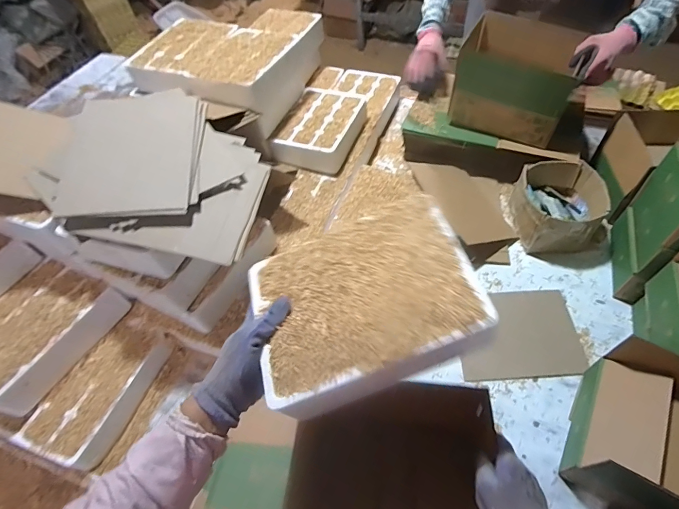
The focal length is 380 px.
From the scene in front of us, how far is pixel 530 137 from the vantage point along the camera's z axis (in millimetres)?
877

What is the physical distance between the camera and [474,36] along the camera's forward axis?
93.9 centimetres

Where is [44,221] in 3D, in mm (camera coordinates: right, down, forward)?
(-476, -54, 663)

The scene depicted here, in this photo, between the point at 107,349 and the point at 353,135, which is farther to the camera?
the point at 353,135

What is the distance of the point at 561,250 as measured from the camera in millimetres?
829

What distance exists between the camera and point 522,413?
2.177 ft

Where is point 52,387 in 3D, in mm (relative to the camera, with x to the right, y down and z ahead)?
(-497, 232, 711)

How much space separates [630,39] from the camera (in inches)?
30.39

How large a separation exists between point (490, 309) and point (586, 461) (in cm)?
36.2

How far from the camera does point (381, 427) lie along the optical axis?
0.628 metres

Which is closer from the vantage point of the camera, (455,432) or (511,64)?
(455,432)

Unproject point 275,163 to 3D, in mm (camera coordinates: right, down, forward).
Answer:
(-158, -233, 995)

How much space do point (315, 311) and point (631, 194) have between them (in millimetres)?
791

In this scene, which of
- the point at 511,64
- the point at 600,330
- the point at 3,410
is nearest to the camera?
the point at 3,410

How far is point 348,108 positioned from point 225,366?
0.791 m

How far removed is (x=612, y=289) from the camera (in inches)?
30.88

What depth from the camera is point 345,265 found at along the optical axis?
441 millimetres

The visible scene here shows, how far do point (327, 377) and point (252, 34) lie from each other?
0.915m

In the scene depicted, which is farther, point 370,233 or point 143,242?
point 143,242

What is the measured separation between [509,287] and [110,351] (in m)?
0.805

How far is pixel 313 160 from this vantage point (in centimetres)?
98.1

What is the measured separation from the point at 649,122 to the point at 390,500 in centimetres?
102.5

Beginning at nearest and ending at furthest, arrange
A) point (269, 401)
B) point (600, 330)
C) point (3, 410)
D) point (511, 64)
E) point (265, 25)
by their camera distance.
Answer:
point (269, 401)
point (3, 410)
point (600, 330)
point (511, 64)
point (265, 25)
